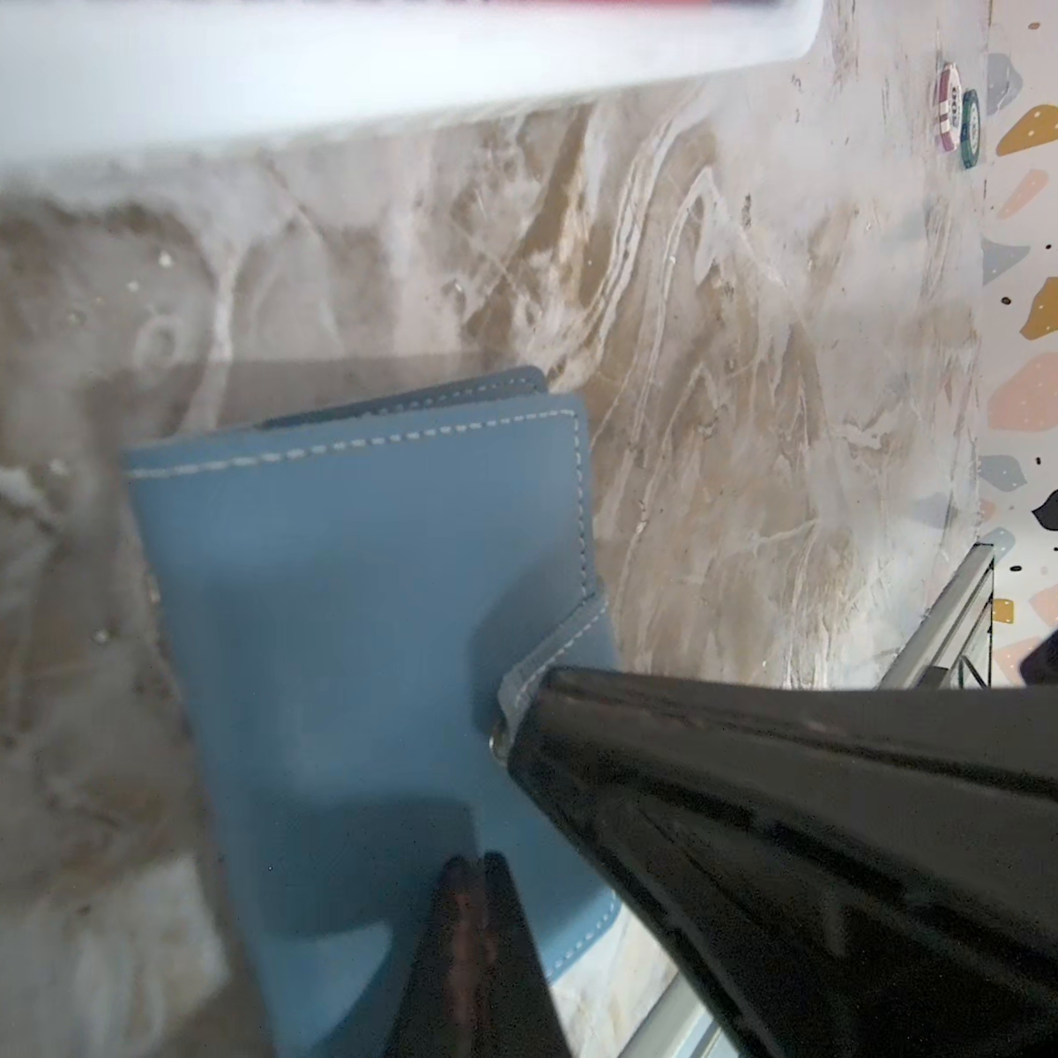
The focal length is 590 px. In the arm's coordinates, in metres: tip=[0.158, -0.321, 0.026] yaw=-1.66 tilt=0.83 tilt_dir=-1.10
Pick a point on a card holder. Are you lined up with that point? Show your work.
Card holder: at (370, 596)
Spot straight below the gripper: (404, 855)
Offset right in the picture ≈ -0.016 m
Offset up in the picture ≈ 0.046 m
Picture right, in the arm's axes = (cos(yaw), sin(yaw)) = (cos(-1.66), sin(-1.66)) = (-0.089, -0.996)
Picture up, in the arm's axes = (-sin(yaw), cos(yaw)) = (0.996, -0.089)
Move = offset right × picture right + offset up × picture up = -0.016 × (-0.089, -0.996) + 0.046 × (0.996, -0.089) = (0.047, 0.012) m
New position = tip + move = (0.158, -0.321) + (0.047, 0.012) = (0.205, -0.309) m
Length of the move = √(0.047² + 0.012²) = 0.049 m
Lined up (within 0.02 m)? 0.049 ≥ 0.02, so no
